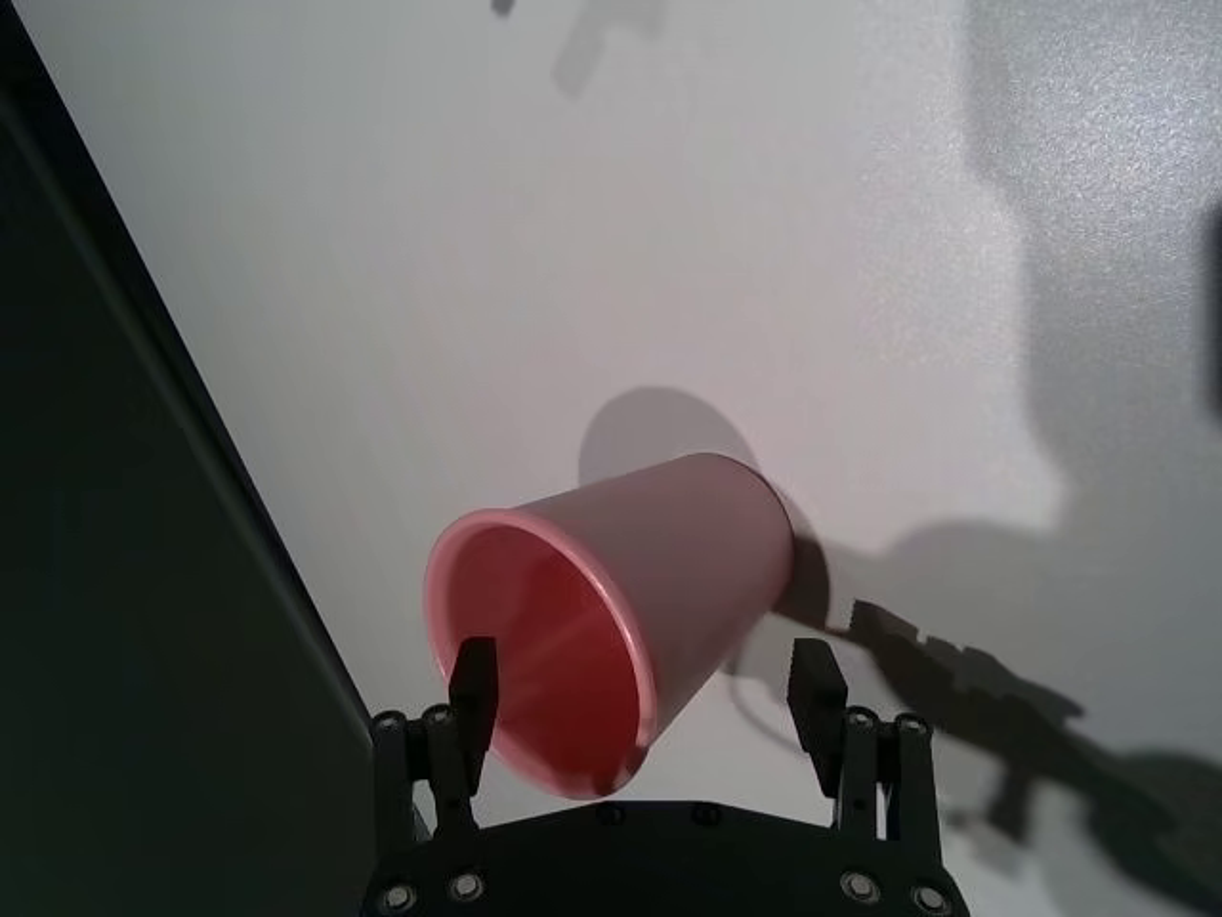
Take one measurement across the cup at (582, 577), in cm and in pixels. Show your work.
Real size ~ 5.8 cm
Endpoints: (499, 509), (706, 678)
Size in pixels = sqrt((706 - 499)**2 + (678 - 509)**2) = 267 px
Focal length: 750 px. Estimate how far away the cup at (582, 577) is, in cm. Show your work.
Distance = focal length * real size / size in pixels = 750 * 5.8 / 267 = 16.3 cm
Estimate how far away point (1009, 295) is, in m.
0.160
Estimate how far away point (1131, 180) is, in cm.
14.3
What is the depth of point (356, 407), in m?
0.328
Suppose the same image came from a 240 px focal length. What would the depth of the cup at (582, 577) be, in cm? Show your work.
Distance = focal length * real size / size in pixels = 240 * 5.8 / 267 = 5.2 cm
